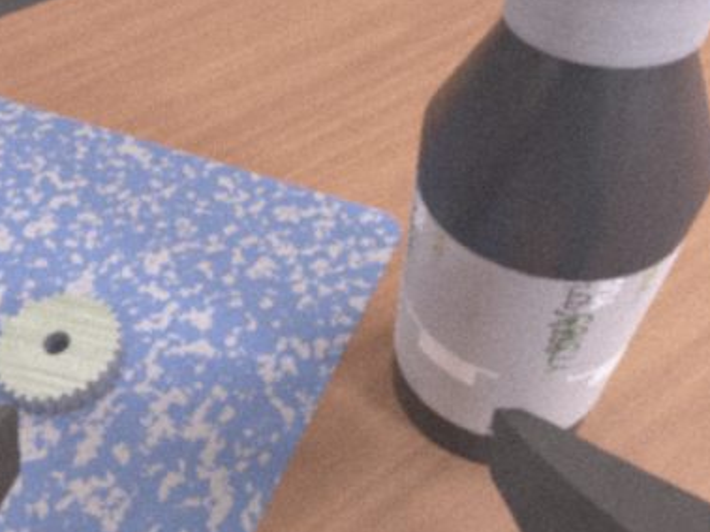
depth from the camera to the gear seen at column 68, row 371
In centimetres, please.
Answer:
18 centimetres.
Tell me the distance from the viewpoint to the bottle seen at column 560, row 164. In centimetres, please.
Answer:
11 centimetres.
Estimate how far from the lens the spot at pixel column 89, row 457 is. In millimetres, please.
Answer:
174 millimetres.
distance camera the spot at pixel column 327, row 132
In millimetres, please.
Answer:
262 millimetres.
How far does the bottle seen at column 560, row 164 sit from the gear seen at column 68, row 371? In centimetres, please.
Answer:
13 centimetres.
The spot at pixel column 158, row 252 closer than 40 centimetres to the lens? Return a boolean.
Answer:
True
